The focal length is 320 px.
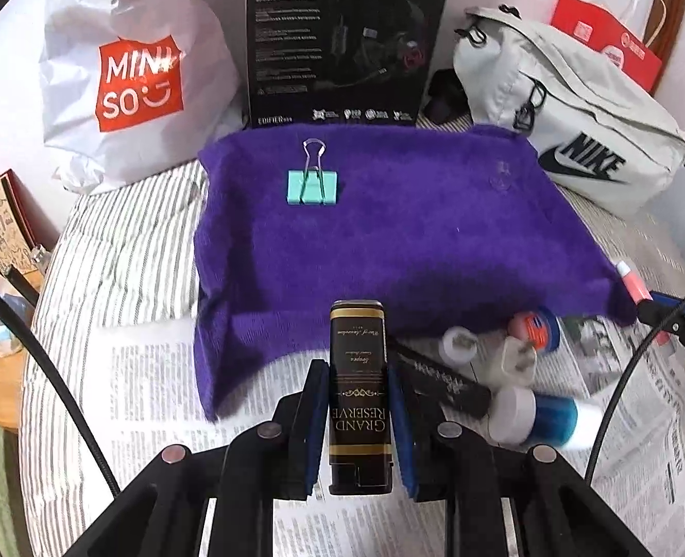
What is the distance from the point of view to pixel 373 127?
29.1cm

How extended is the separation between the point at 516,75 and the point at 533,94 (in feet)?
0.09

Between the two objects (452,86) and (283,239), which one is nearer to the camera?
(283,239)

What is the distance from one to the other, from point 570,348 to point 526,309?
67mm

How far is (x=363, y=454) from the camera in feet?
0.33

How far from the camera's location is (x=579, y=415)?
0.454 feet

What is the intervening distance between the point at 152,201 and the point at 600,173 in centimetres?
51.8

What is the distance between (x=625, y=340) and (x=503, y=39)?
346mm

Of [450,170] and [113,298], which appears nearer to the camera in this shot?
[113,298]

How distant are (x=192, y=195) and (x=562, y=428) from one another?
1.152ft

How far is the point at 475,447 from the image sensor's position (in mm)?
64

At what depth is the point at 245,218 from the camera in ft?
0.80

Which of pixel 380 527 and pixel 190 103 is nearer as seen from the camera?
pixel 380 527

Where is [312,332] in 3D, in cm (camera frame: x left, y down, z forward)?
(1.7, 3.0, 17.3)

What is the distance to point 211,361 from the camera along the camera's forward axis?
14.3 centimetres

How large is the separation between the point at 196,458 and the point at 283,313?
0.10m

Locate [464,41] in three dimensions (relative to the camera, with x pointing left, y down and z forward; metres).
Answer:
(-0.155, -0.315, 0.307)

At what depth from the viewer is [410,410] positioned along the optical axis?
83mm

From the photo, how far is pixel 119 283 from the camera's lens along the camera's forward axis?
214mm

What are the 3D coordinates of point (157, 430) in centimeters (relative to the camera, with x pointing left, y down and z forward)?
(11.4, 9.1, 15.3)

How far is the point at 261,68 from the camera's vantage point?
27.5 centimetres

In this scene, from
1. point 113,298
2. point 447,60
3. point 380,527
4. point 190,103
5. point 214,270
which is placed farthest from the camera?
point 447,60

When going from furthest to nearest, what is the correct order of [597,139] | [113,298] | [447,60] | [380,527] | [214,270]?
1. [447,60]
2. [597,139]
3. [113,298]
4. [214,270]
5. [380,527]
